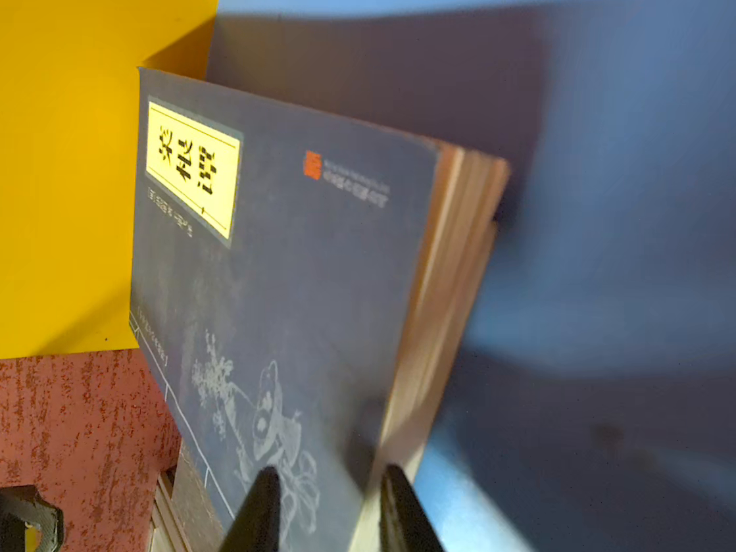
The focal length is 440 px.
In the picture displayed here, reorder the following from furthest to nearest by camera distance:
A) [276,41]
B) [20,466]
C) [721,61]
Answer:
1. [20,466]
2. [276,41]
3. [721,61]

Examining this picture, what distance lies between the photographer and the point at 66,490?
0.562m

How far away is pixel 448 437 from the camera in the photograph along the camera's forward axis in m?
0.110

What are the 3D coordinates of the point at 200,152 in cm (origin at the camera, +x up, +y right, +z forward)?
(4.2, -6.1, 15.3)

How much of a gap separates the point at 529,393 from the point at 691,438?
2.6 centimetres

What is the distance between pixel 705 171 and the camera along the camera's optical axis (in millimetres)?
73

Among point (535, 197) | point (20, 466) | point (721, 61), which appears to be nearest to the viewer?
point (721, 61)

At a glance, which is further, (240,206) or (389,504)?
(240,206)

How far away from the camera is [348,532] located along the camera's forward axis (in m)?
0.100

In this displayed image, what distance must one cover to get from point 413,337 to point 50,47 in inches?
7.77

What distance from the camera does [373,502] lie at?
0.099m

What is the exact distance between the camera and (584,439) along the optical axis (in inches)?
3.50

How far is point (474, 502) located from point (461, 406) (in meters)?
0.019

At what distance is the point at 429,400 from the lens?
105 mm

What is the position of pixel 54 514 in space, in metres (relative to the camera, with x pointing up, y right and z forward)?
(-0.114, -0.161, 0.218)

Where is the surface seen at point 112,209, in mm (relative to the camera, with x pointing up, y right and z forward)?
(32, -132, 213)

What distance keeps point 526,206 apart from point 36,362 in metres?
0.586

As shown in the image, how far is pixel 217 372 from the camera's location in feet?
0.493

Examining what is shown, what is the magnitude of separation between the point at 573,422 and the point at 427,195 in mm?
50

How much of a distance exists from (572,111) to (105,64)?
0.653 feet

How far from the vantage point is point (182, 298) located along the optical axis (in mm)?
172

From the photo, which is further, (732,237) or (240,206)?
(240,206)

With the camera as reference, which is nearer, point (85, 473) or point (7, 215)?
point (7, 215)
